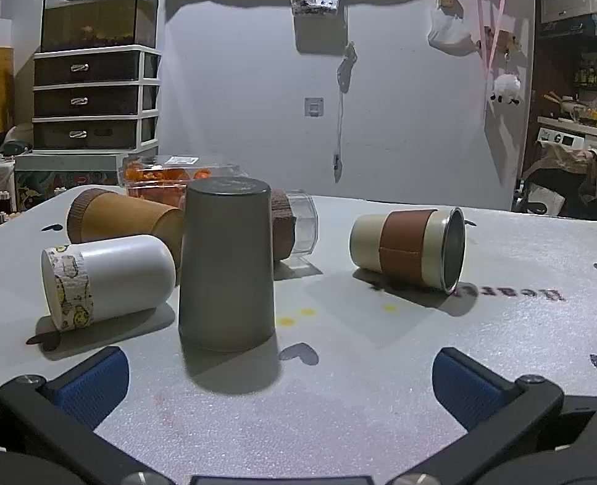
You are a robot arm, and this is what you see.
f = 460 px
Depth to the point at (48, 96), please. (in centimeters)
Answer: 108.5 cm.
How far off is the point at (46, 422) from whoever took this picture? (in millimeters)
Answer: 73 mm.
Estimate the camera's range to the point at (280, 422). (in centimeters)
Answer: 25.3 cm.
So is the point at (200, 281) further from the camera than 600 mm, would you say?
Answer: No.
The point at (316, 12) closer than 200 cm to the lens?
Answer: Yes.
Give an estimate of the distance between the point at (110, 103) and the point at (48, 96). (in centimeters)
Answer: 19.6 cm.
